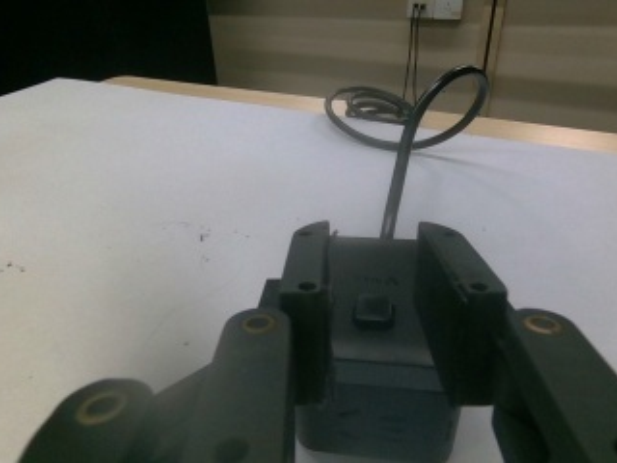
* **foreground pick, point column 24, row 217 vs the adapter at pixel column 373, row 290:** adapter at pixel column 373, row 290
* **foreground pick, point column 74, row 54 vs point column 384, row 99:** point column 384, row 99
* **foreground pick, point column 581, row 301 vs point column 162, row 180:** point column 581, row 301
